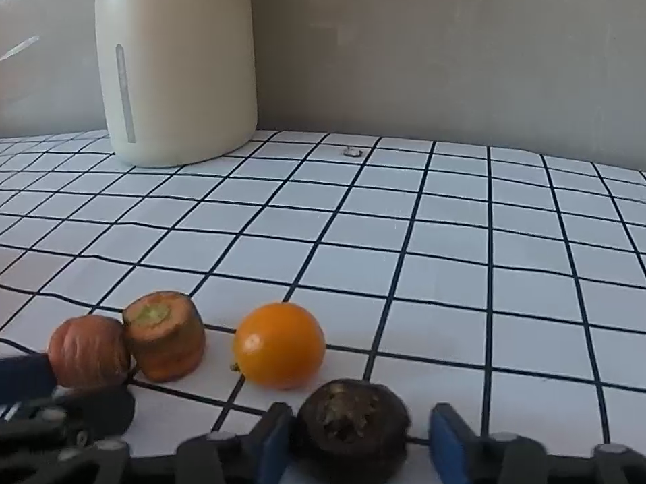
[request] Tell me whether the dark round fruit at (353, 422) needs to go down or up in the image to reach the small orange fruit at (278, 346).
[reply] up
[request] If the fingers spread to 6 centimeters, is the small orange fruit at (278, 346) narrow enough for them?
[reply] Yes
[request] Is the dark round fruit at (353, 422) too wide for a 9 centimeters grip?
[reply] No
